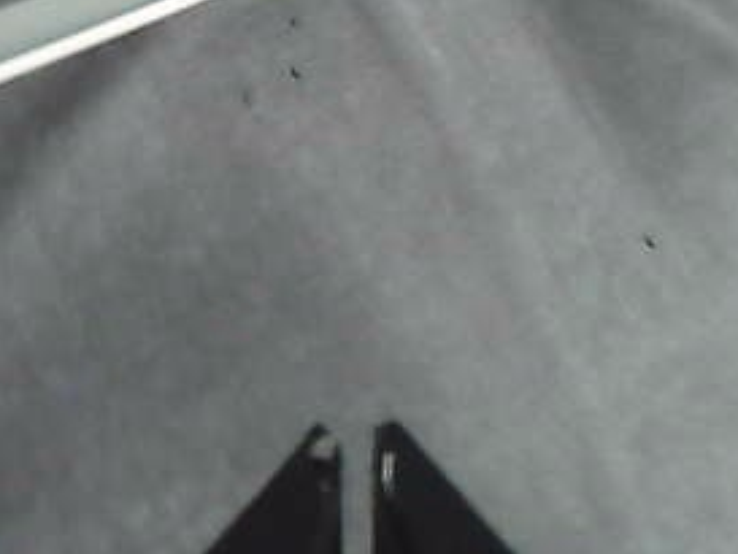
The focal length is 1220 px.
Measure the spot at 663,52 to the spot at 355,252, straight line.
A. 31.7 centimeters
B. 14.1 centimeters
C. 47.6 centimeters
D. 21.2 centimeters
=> D
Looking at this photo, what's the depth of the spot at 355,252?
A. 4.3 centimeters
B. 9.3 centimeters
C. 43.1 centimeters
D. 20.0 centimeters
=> C
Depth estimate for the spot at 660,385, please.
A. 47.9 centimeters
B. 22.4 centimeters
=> A
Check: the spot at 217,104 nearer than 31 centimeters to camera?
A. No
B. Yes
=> A
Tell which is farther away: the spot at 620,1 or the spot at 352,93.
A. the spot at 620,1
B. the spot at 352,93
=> A
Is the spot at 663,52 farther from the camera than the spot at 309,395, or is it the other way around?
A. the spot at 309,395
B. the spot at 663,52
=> B
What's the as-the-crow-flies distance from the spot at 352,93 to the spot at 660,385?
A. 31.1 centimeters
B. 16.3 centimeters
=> B
